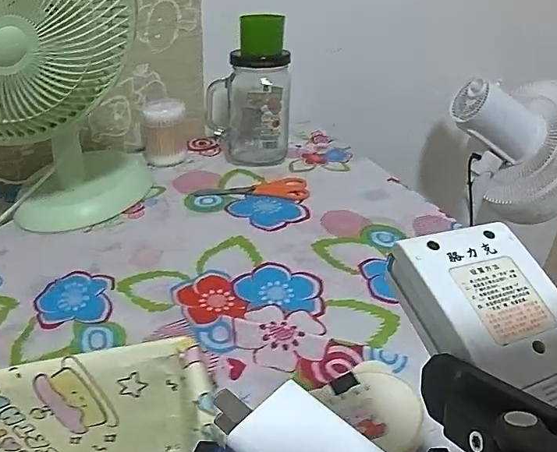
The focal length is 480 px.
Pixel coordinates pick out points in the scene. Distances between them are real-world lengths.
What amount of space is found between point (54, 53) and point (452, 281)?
364mm

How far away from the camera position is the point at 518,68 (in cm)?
91.1

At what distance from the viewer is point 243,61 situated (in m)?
0.534

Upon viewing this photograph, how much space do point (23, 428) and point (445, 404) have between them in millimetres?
198

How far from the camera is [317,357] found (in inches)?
12.87

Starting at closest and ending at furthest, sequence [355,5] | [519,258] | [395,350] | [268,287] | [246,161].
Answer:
[519,258], [395,350], [268,287], [246,161], [355,5]

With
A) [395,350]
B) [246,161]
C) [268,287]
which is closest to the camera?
[395,350]

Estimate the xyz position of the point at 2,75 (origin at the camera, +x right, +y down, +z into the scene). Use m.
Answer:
(-0.230, -0.138, 0.345)

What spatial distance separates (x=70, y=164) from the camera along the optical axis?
0.507 m

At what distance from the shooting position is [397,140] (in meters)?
0.880

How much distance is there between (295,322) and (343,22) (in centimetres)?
53.7

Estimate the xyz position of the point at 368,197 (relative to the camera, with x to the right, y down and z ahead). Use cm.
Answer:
(10.0, -3.3, 53.4)

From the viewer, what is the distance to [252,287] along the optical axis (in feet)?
1.295

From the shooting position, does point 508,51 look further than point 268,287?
Yes

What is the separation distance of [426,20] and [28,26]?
2.152 feet

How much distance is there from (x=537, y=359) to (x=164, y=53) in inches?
24.13

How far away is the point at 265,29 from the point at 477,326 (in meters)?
0.481

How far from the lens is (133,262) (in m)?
0.427

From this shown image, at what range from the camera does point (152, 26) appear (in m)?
0.586

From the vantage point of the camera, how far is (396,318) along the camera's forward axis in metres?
0.363

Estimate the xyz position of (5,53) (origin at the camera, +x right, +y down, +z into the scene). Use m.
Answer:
(-0.222, -0.154, 0.333)

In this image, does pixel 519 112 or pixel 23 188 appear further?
pixel 519 112

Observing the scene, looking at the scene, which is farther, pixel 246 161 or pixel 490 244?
pixel 246 161
